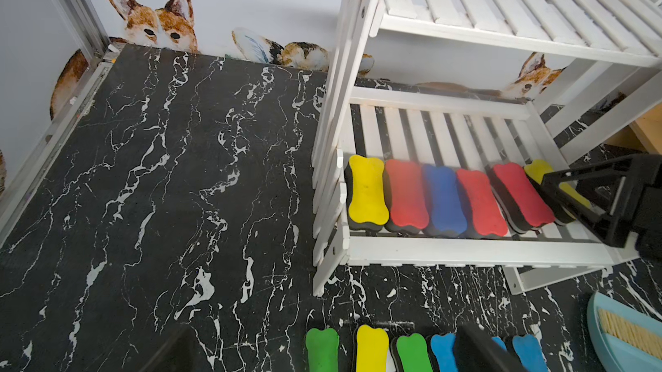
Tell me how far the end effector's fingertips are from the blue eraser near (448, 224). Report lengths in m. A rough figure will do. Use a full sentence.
The straight-line distance between the gripper tips and the blue eraser near (448, 224) is 0.19 m.
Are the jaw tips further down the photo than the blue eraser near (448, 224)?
Yes.
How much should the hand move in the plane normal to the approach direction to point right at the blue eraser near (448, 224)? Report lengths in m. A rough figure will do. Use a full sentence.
To center the blue eraser near (448, 224) on the tool axis, the gripper moves 0.11 m to the right and 0.06 m down.
